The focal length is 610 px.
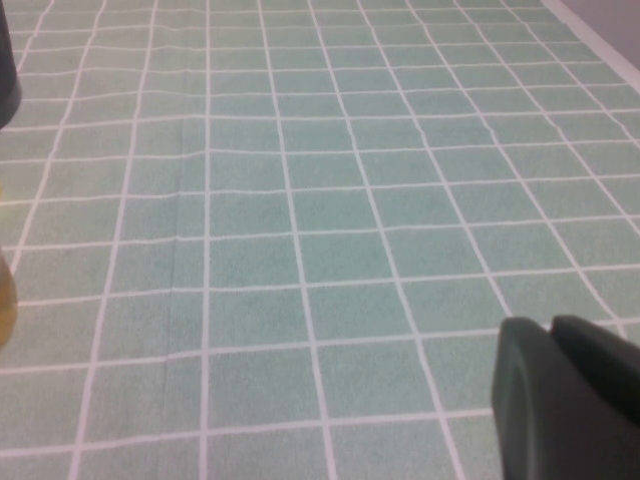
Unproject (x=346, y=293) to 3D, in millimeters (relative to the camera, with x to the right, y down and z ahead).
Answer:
(13, 27, 306)

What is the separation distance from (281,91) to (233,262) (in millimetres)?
187

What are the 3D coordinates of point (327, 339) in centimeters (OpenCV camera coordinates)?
(0.4, 4.6, 28.3)

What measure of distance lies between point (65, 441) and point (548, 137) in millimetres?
361

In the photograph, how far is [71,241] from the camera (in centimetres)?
31.9

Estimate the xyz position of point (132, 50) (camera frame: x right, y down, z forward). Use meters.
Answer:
(-0.148, -0.150, 0.488)

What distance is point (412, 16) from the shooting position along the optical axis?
1.919 feet

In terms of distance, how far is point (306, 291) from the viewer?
304 millimetres

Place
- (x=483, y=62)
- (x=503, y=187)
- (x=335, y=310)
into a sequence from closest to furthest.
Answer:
(x=335, y=310) < (x=503, y=187) < (x=483, y=62)

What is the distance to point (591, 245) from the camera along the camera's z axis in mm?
351

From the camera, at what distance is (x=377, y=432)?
248 millimetres

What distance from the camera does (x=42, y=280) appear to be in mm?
297

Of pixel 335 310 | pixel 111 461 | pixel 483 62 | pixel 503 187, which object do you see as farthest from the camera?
pixel 483 62

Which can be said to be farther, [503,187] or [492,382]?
[503,187]

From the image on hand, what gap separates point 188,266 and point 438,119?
8.92 inches

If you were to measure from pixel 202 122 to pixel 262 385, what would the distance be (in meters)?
0.22

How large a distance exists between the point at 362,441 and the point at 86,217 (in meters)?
0.19

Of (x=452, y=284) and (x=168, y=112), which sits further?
(x=168, y=112)

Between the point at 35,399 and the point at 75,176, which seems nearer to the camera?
the point at 35,399

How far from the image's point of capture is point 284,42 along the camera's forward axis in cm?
52.2

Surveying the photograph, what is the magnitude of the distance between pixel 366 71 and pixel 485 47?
0.407 ft

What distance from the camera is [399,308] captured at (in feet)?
0.99

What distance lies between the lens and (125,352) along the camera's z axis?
0.27 metres
